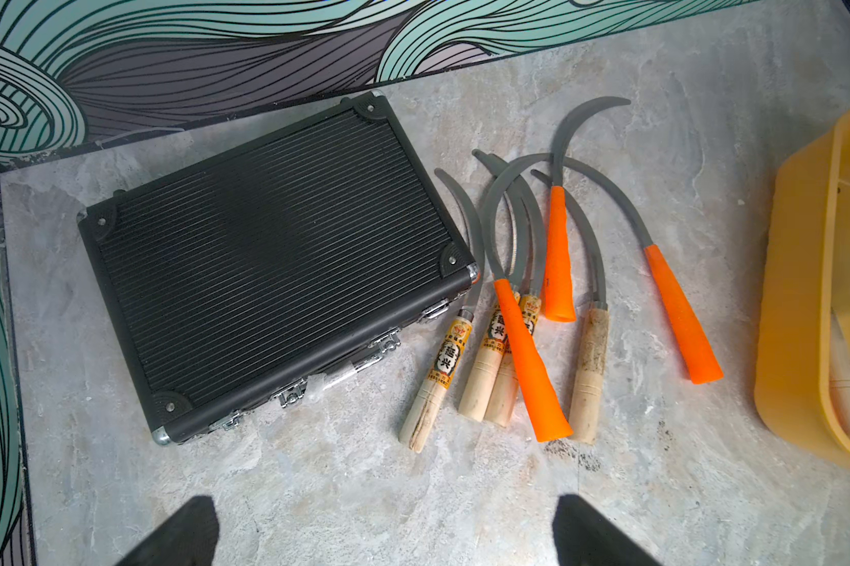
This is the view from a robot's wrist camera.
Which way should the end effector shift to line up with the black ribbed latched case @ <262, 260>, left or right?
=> Left.
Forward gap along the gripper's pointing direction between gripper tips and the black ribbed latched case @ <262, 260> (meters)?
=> ~0.220m.
